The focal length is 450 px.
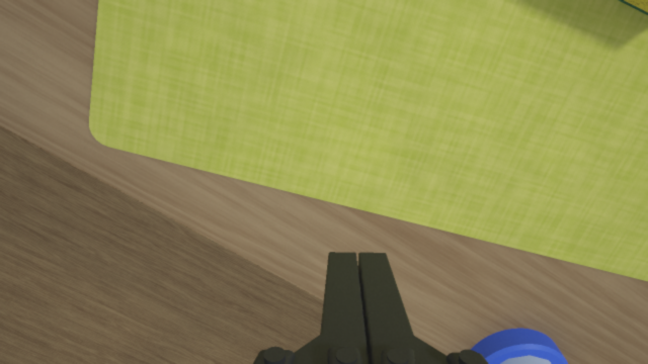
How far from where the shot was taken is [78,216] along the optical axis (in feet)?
4.078

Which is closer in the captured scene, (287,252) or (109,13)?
(109,13)

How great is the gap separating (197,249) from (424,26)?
113.1cm

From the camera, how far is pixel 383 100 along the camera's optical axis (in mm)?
308

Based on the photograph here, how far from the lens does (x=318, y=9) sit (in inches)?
11.15

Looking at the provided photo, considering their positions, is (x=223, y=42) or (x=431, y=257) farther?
(x=431, y=257)

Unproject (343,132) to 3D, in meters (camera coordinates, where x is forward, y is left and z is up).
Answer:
(0.317, -0.014, 0.035)

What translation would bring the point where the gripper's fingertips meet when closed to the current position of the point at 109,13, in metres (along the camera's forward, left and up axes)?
(0.139, 0.145, 0.134)

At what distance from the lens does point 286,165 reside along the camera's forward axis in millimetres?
326

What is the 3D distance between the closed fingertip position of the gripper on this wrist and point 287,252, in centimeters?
22.1

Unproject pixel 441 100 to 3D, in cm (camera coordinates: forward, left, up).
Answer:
(30.9, -8.1, 5.6)

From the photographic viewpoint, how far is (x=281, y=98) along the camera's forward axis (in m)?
0.306

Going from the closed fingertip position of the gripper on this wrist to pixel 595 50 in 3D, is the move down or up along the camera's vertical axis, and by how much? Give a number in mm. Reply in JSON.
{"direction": "up", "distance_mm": 116}

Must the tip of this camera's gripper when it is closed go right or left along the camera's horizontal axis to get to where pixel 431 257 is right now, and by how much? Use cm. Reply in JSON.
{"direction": "right", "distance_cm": 7.7}

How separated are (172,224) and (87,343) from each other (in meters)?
0.538

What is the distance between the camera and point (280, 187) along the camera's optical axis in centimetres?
33.3

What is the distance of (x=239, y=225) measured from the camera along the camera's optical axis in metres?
0.348

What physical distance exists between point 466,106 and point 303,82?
114 mm

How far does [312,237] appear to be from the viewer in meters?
0.353

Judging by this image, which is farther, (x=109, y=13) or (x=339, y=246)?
(x=339, y=246)

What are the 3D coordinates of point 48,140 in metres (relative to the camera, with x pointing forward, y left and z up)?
(0.316, 0.194, 0.030)

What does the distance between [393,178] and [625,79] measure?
0.170 m

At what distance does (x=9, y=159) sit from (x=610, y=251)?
1329 mm

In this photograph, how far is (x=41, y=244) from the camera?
127.6 cm

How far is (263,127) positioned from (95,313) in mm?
1331
